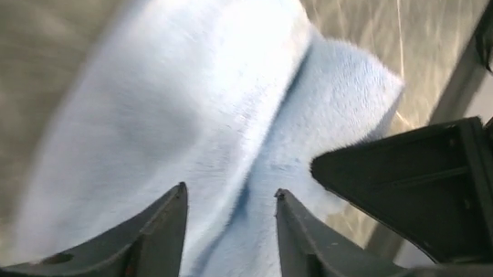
Q: do i go right to grab the blue towel at pixel (212, 87)?
A: no
Q: What advance is still needed to bring the fingertips level with the blue towel at pixel (212, 87)? (Unit: mm)
A: 53
